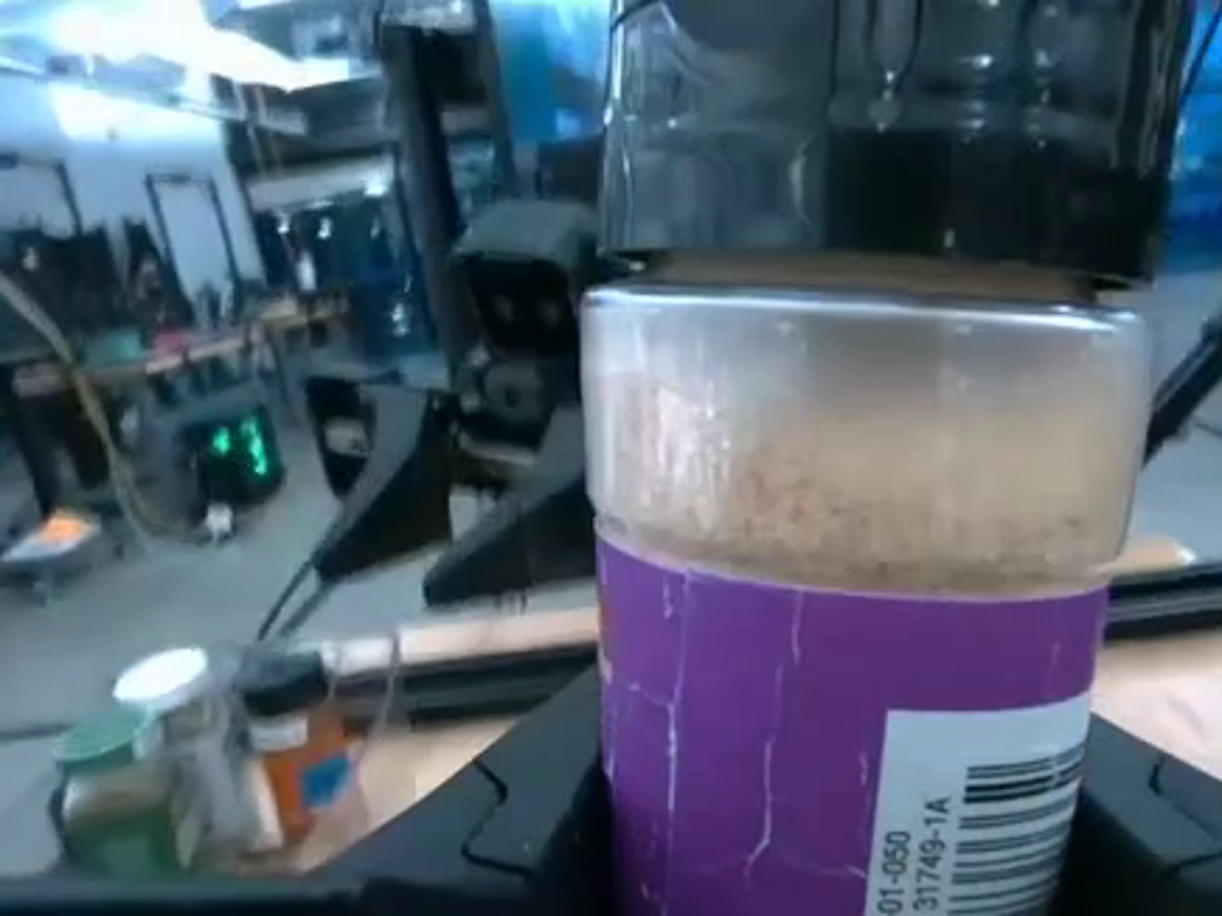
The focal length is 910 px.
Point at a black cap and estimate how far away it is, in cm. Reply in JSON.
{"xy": [282, 684], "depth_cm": 47.2}
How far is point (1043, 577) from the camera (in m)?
0.060
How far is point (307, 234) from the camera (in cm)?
457.8
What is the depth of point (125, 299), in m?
4.191
